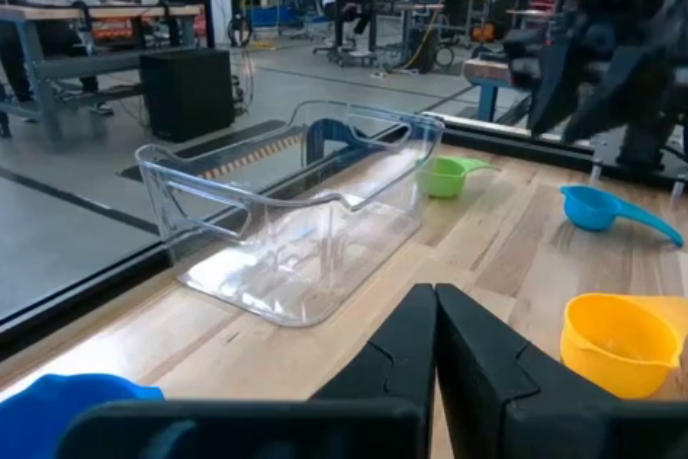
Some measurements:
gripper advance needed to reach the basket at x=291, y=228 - 20.9 cm
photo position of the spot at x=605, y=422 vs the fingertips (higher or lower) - lower
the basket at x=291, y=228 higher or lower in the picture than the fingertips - higher
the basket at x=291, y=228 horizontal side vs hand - left
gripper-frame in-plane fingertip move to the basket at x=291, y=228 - left: 8.3 cm, then down: 5.8 cm
